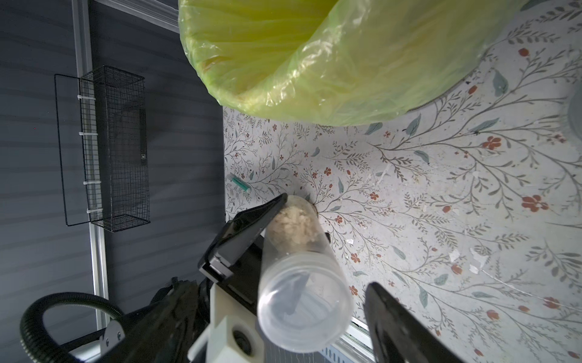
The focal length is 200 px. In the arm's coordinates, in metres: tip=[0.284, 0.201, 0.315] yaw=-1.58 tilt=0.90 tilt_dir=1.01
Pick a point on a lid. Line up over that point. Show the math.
Lid: pixel (320, 319)
Spot straight below the gripper: (305, 282)
Error right in the image ~ 0.004 m
Error up in the image ~ -0.020 m
Image right, in the arm's axes = (cos(yaw), sin(yaw)) = (cos(-1.58), sin(-1.58)) = (-0.009, -1.000)
Image up, in the arm's axes = (-sin(yaw), cos(yaw)) = (1.000, -0.009)
Move = error right * image right + error up * image up = 0.004 * (-0.009, -1.000) + (-0.020) * (1.000, -0.009) = (-0.020, -0.004) m
Target = tip + move = (0.284, 0.201) + (-0.020, -0.004) = (0.264, 0.197) m
Length of the move = sqrt((-0.020)**2 + (-0.004)**2) = 0.02040 m
Lined up before the move (within 0.02 m)? 0.02040 >= 0.02, so no
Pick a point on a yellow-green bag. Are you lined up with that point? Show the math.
Yellow-green bag: pixel (326, 62)
Spot straight below the gripper: (305, 282)
Error right in the image ~ 0.010 m
Error up in the image ~ 0.101 m
Image right, in the arm's axes = (cos(yaw), sin(yaw)) = (cos(-1.58), sin(-1.58)) = (-0.009, -1.000)
Image up, in the arm's axes = (-sin(yaw), cos(yaw)) = (1.000, -0.009)
Move = error right * image right + error up * image up = 0.010 * (-0.009, -1.000) + 0.101 * (1.000, -0.009) = (0.101, -0.011) m
Target = tip + move = (0.284, 0.201) + (0.101, -0.011) = (0.385, 0.190) m
Length of the move = sqrt(0.101**2 + (-0.011)**2) = 0.102 m
Lined up (within 0.02 m)? 0.102 >= 0.02, so no
